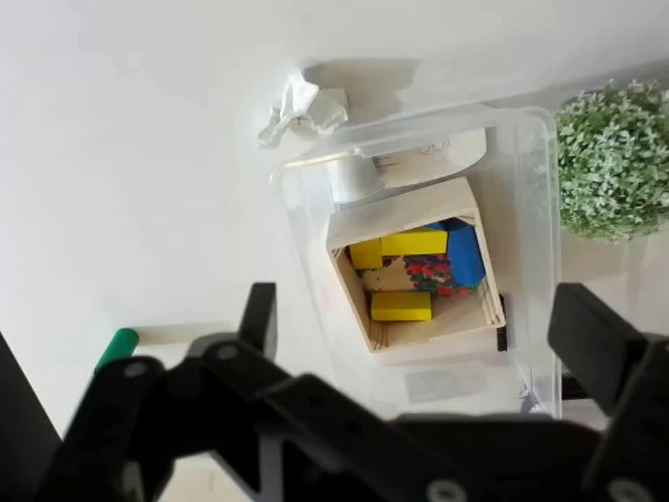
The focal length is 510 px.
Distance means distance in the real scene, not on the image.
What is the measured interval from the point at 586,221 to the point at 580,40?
0.145m

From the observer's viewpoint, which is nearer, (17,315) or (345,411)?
(345,411)

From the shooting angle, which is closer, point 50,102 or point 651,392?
point 651,392

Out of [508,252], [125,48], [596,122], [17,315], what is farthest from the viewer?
[17,315]

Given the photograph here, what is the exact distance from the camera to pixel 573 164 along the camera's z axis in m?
0.397

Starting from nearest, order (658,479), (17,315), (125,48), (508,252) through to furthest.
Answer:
(658,479)
(125,48)
(508,252)
(17,315)

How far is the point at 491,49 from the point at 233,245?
0.987 feet

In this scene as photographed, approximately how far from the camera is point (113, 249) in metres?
0.536

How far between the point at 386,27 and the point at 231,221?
0.232 m

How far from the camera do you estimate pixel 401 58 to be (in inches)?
16.83

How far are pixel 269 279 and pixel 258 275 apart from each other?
0.012 metres

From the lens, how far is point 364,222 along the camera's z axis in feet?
1.517

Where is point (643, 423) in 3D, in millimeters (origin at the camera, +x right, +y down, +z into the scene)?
(51, 29, 87)

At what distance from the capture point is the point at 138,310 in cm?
57.9

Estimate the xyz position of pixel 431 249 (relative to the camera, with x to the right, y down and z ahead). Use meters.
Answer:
(0.091, -0.002, 0.483)

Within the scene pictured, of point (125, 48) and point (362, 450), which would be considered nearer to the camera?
point (362, 450)

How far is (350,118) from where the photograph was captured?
0.454 metres

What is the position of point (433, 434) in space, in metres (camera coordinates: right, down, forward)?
(0.018, 0.033, 0.092)

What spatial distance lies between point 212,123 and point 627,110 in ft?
1.086

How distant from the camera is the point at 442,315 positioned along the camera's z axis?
521 mm

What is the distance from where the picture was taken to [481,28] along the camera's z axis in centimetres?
41.4

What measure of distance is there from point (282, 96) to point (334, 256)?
0.148 meters

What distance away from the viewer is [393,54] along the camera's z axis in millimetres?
426
